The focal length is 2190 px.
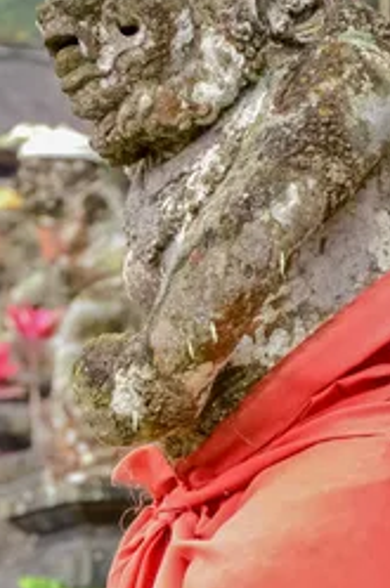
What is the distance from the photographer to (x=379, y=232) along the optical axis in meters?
2.72

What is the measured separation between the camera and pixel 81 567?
21.7 feet

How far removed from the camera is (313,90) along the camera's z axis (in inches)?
105

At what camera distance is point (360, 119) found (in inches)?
104

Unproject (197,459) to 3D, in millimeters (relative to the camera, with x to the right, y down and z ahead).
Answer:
(3, 207, 2737)

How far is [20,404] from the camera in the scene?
60.2 ft

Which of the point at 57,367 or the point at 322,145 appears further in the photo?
the point at 57,367

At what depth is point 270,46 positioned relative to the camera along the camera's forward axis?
2820mm

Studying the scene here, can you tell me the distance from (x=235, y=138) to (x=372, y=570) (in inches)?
24.3

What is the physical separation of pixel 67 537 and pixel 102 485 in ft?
0.74

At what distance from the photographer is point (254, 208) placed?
8.55ft

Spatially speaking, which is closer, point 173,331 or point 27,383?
point 173,331

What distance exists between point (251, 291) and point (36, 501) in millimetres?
4300

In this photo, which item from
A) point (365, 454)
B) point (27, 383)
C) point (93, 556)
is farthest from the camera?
point (27, 383)

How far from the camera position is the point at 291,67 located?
274cm

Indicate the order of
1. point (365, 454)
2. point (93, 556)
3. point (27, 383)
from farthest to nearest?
point (27, 383), point (93, 556), point (365, 454)

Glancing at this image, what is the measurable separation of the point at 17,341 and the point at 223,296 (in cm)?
1320

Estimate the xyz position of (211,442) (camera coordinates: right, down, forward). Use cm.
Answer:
(2, 18, 271)

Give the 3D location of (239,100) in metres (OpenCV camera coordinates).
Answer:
(0.06, -0.25, 2.80)

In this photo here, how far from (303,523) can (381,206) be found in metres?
0.46

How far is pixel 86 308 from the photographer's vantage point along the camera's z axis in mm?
7102

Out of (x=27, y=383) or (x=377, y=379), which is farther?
(x=27, y=383)

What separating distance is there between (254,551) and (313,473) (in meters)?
0.12
